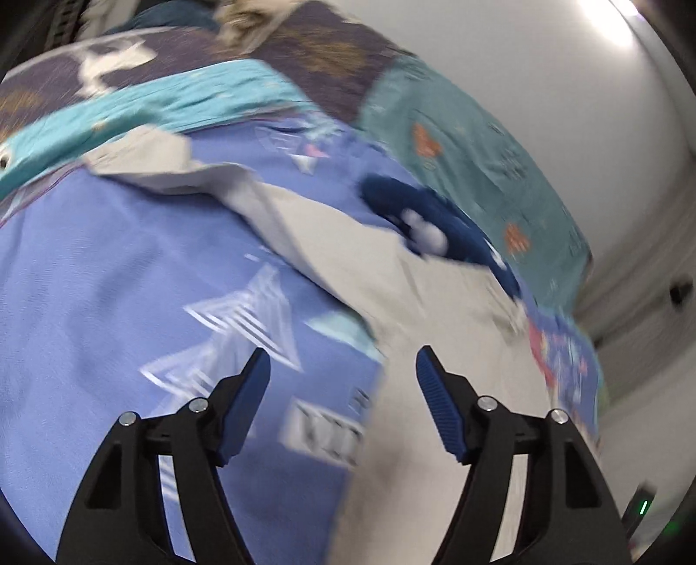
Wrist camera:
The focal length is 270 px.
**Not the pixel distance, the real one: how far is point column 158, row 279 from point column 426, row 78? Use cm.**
113 centimetres.

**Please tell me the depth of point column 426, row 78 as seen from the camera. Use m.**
0.80 metres.

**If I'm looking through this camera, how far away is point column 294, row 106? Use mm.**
477 millimetres.

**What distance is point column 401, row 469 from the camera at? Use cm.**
17 centimetres.

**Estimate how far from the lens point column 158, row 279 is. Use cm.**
17 centimetres.

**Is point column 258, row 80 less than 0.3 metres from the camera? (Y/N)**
N.

